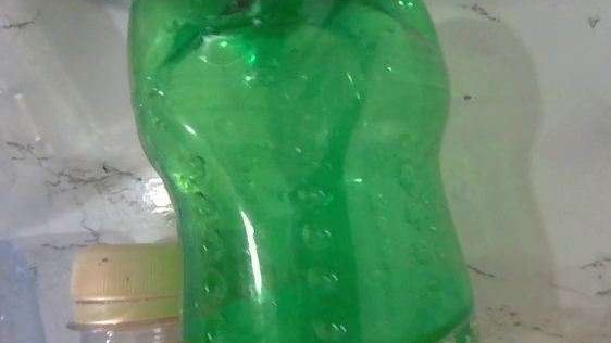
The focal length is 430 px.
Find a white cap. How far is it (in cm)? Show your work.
Position in the image: (124, 283)
Endpoints: (124, 245), (127, 322)
Apparent size = sqrt((127 - 124)^2 + (322 - 245)^2) = 77 px
Physical size ≈ 1.8 cm
Depth = focal length * physical size / apparent size = 430 * 1.8 / 77 = 10.1 cm
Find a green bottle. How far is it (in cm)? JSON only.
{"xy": [290, 103], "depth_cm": 7.0}
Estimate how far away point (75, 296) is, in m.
0.101
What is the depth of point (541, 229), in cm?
11.5
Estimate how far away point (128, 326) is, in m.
0.099
